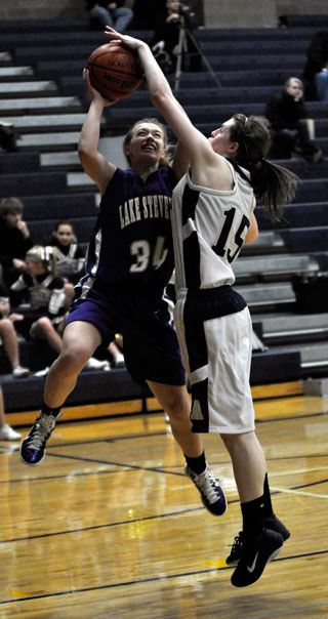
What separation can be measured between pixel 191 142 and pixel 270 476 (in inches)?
144

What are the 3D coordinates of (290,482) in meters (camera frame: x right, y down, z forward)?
(0.62, 0.84, 8.58)

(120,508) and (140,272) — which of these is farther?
(120,508)

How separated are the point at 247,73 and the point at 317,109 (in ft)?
3.21

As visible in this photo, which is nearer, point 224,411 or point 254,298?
point 224,411

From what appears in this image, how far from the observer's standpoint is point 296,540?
665 cm

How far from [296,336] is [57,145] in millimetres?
3959

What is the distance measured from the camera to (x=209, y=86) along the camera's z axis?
1936 centimetres

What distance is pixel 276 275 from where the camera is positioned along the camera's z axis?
16.2 m

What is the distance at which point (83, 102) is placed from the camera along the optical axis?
18.5 metres

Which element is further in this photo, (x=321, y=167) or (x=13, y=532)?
(x=321, y=167)

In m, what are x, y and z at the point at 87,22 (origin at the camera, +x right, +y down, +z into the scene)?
(-0.91, -3.41, 20.94)

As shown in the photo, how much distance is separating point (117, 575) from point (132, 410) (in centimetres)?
698

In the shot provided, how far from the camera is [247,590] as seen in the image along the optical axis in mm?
5679

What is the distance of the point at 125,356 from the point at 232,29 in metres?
15.5

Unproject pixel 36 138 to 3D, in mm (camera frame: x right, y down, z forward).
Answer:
(-1292, -1728, 17859)

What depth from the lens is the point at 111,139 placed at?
1684 centimetres

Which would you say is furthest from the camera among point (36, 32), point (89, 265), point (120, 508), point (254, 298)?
point (36, 32)

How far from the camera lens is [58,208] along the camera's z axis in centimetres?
1567

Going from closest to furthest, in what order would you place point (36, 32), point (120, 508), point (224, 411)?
point (224, 411) → point (120, 508) → point (36, 32)

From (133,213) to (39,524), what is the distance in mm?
1804

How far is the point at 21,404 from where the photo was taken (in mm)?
12471

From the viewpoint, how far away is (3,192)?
1584 cm
